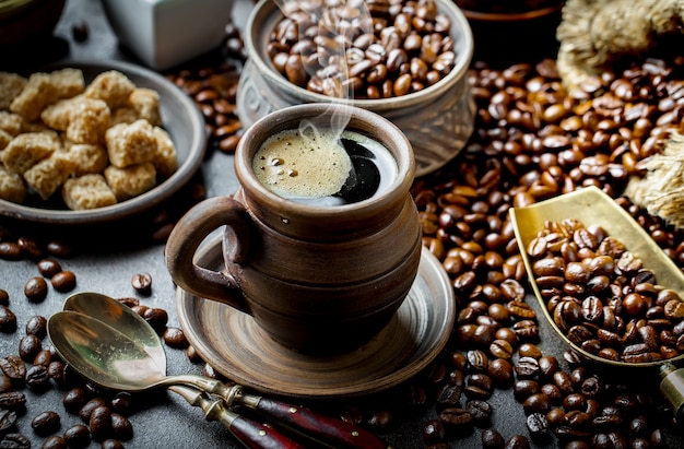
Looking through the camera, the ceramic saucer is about 19.8 inches away.
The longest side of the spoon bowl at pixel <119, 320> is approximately 2.0 inches.
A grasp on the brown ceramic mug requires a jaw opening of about 4.1 inches.
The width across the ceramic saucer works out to 4.7 inches.
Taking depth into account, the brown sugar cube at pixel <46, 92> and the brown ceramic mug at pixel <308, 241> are 9.3 inches apart.
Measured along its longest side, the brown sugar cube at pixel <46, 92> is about 1.8 inches.
